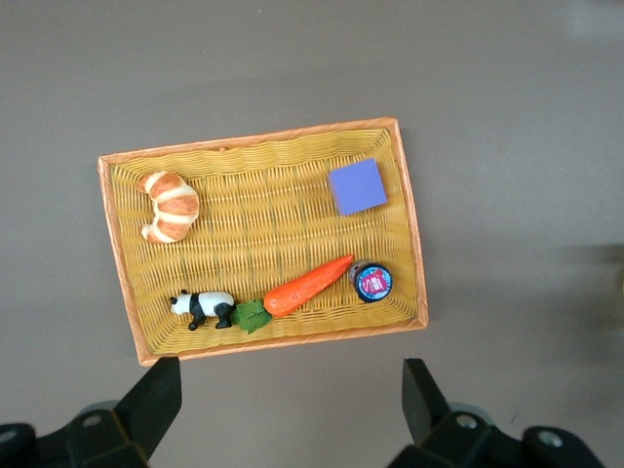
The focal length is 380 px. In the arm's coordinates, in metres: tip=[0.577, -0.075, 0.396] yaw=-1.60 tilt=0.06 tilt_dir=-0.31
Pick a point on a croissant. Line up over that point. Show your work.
Croissant: pixel (176, 200)
Where the gripper would land: (304, 271)
Error right in the picture ≈ -0.167 m
Error up in the picture ≈ 0.104 m
Picture right, in the arm's axes = (cos(yaw), sin(yaw)) = (cos(-1.60), sin(-1.60)) = (-0.029, -1.000)
Picture up, in the arm's axes = (-sin(yaw), cos(yaw)) = (1.000, -0.029)
Move = error right · picture right + error up · picture up = -0.167 · (-0.029, -1.000) + 0.104 · (1.000, -0.029) = (0.109, 0.164) m
Target = tip + move = (0.577, -0.075) + (0.109, 0.164) = (0.686, 0.089) m
Length of the move = √(0.109² + 0.164²) = 0.197 m
Already lined up (within 0.02 m)? 0.197 ≥ 0.02, so no
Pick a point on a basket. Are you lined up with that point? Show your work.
Basket: pixel (269, 224)
Where the gripper would land: (304, 271)
Error right in the picture ≈ -0.050 m
Error up in the picture ≈ 0.070 m
Picture right, in the arm's axes = (cos(yaw), sin(yaw)) = (cos(-1.60), sin(-1.60)) = (-0.029, -1.000)
Picture up, in the arm's axes = (-sin(yaw), cos(yaw)) = (1.000, -0.029)
Move = error right · picture right + error up · picture up = -0.050 · (-0.029, -1.000) + 0.070 · (1.000, -0.029) = (0.071, 0.048) m
Target = tip + move = (0.577, -0.075) + (0.071, 0.048) = (0.648, -0.027) m
Length of the move = √(0.071² + 0.048²) = 0.086 m
Lined up (within 0.02 m)? 0.086 ≥ 0.02, so no
